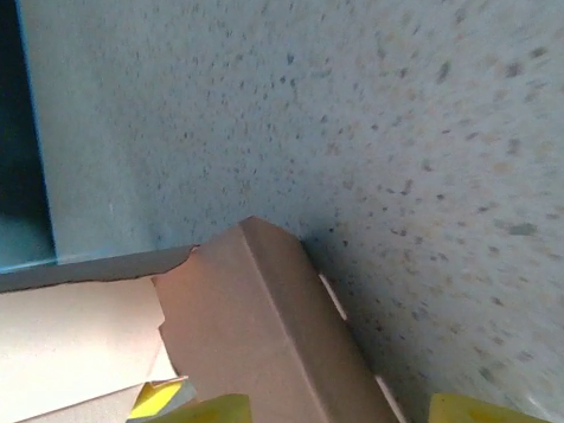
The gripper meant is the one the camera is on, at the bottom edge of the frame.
If I wanted my jaws lined up with the paper box at (252, 327), how far would I slide sideways (cm)? left: 2.6 cm
would 3.4 cm of forward travel leave the gripper short of the paper box at (252, 327)
Return a boolean. true
